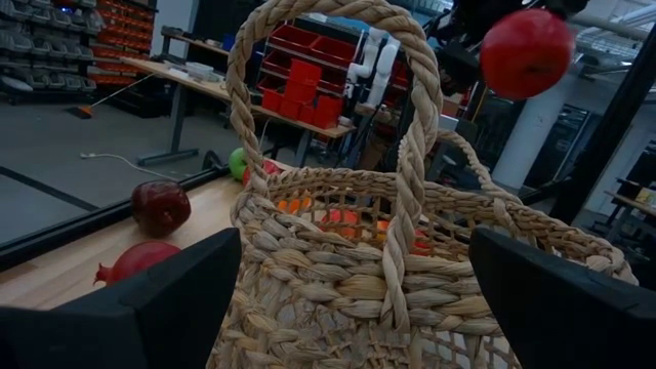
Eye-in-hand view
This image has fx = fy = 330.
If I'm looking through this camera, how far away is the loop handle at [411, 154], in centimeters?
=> Estimated at 13.3cm.
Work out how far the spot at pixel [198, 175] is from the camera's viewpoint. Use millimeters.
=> Roughly 696mm.
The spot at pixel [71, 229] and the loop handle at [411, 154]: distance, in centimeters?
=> Looks like 45.4cm.
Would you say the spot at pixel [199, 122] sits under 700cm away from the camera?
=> yes
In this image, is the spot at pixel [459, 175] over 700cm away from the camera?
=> no
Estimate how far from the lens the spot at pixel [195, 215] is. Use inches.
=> I'd say 22.1in.
